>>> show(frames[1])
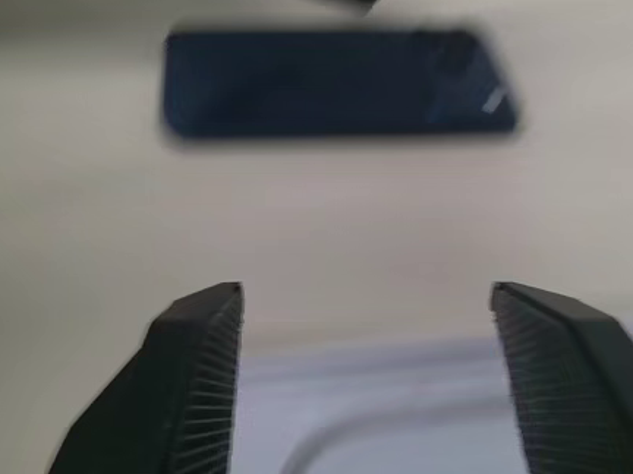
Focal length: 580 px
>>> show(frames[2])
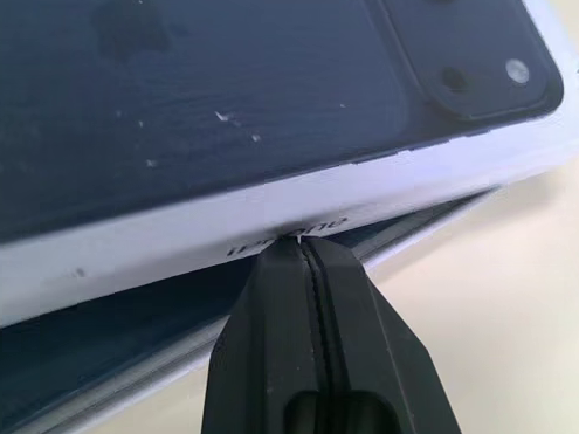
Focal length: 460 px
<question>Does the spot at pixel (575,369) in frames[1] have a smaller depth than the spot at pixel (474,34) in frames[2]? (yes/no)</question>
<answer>yes</answer>
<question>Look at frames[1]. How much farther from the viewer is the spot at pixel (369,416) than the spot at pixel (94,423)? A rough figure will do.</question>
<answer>103 millimetres</answer>
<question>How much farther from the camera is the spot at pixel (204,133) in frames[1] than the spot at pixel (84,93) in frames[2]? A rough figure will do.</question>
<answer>165 millimetres</answer>
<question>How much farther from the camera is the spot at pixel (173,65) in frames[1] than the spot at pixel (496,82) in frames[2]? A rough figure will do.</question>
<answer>149 millimetres</answer>
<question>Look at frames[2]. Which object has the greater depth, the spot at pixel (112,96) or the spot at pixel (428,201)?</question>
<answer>the spot at pixel (428,201)</answer>
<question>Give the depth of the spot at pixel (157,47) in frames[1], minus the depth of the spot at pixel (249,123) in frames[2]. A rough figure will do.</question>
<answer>192 millimetres</answer>
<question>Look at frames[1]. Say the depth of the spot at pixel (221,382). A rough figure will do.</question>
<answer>77 millimetres</answer>
